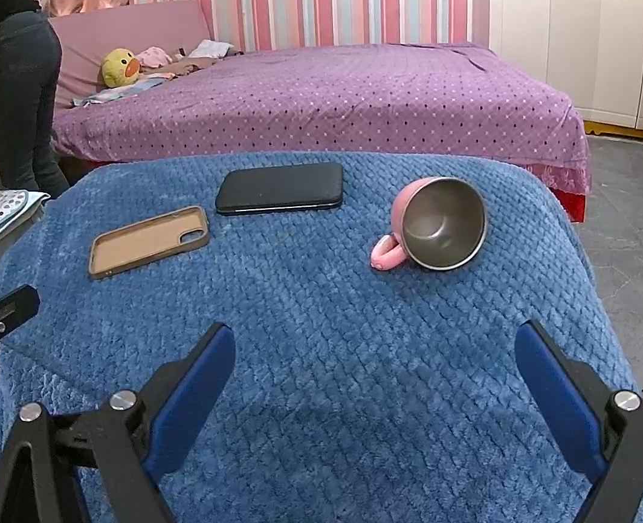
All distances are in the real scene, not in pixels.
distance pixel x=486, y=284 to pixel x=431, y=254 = 6 cm
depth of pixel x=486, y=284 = 28 cm
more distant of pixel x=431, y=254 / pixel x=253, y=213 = Pixel x=253, y=213
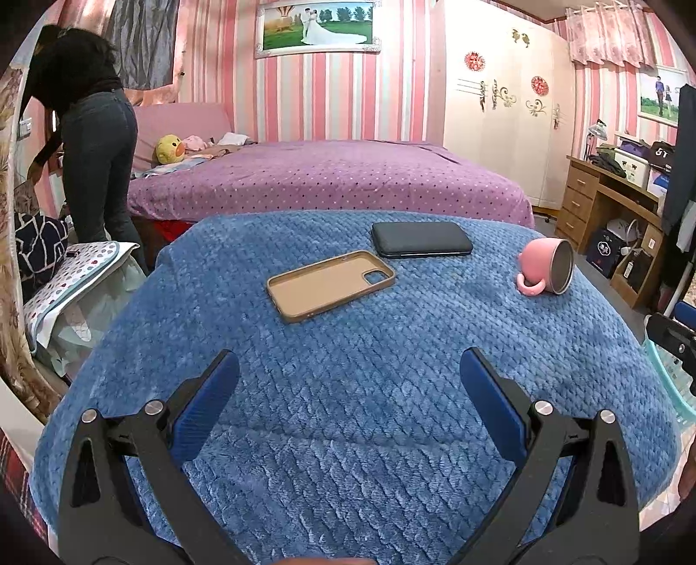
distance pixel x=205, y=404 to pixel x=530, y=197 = 302 cm
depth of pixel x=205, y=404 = 7 cm
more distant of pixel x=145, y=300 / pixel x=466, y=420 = Pixel x=145, y=300
